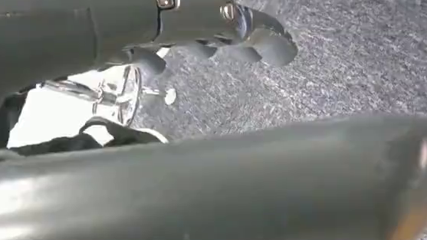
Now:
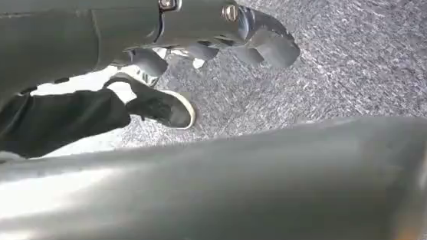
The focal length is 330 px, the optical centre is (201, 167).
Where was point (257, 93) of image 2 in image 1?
[228, 123]
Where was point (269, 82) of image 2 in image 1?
[238, 112]
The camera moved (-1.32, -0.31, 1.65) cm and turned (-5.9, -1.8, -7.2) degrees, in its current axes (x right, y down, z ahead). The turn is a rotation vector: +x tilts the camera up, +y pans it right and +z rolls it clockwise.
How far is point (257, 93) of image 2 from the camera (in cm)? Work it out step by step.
Match in image 1: (228, 123)
Lens distortion: small
Corrected for the turn = (228, 123) rotated by (5.9, 1.8, 7.2) degrees = (247, 92)
Parallax in x = 247 - 257 = -10 px
Pixels from centre = 247 - 201 = 46 px
Depth = (focal length * move right - pixels from centre * move ahead) / parallax = (330 * (-1.32) - 46 * 1.65) / (-10) = (-435.6 - 75.9) / (-10) = -511.5 / (-10) = 51.1 cm
